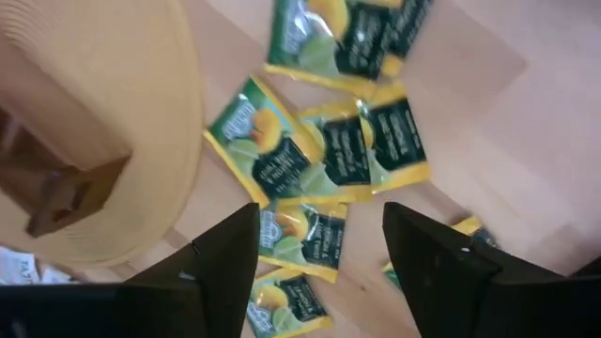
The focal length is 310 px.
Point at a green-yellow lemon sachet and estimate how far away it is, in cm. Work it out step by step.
Pixel: (268, 148)
Edges: (227, 105), (294, 181)
Span in pixels = sqrt((294 - 227)^2 + (181 - 105)^2) = 101 px
Real span ≈ 7.5 cm
Distance from the camera = focal length * real span / span in pixels = 310 * 7.5 / 101 = 23.0 cm
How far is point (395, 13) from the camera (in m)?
0.18
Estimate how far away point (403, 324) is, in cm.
24.5
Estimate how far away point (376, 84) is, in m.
0.20
